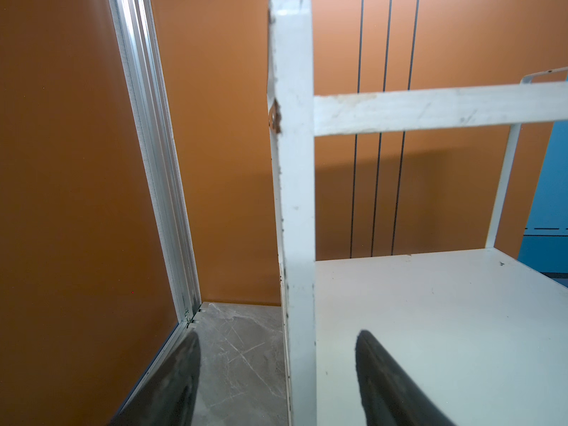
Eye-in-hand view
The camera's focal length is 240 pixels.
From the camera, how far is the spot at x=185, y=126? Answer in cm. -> ~42.2 cm
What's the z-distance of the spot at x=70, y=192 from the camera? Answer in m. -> ~0.286 m
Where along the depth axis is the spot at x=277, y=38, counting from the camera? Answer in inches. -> ~2.6 in
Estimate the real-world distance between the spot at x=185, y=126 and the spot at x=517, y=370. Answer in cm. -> ~48.9 cm
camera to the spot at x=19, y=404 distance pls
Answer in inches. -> ~9.4 in
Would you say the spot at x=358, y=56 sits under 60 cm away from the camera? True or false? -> true
